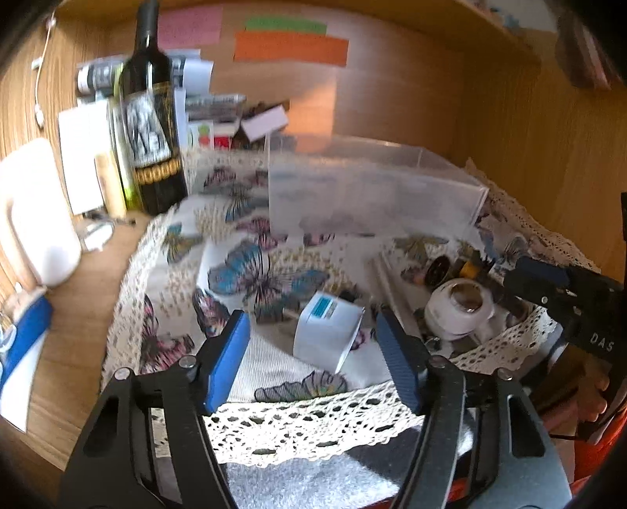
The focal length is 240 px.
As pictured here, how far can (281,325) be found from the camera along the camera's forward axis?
0.154 m

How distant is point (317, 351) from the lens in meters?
0.122

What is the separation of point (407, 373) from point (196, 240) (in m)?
0.213

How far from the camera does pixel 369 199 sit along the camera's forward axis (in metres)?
0.219

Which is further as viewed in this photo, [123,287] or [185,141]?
[185,141]

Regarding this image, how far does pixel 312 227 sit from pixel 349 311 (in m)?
0.124

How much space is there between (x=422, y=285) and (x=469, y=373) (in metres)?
0.139

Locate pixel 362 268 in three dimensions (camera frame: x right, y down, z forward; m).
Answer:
(0.042, 0.013, 0.207)

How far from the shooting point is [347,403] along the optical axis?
0.112 meters

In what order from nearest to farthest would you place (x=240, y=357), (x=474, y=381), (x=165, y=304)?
(x=474, y=381) < (x=240, y=357) < (x=165, y=304)

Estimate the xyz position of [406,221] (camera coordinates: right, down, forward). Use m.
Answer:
(0.099, -0.033, 0.244)

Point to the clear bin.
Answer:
(372,188)

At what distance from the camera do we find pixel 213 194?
275 millimetres

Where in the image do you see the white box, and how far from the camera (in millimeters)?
(327, 333), 117 millimeters

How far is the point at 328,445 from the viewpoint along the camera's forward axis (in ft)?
0.303

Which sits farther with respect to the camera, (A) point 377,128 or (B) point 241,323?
(A) point 377,128

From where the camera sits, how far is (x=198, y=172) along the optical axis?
30.8 cm

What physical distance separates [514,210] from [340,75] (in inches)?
16.97

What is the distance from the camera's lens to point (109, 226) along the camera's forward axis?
0.235 metres
